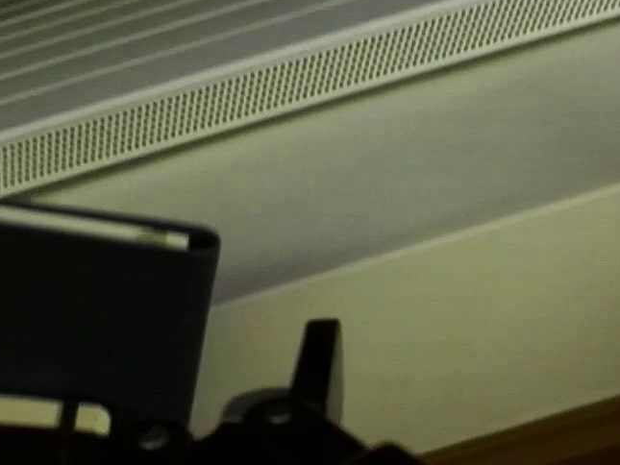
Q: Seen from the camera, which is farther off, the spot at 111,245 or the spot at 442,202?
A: The spot at 442,202
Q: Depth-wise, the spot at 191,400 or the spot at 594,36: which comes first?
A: The spot at 191,400
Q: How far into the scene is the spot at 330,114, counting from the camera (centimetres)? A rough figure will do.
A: About 48 centimeters
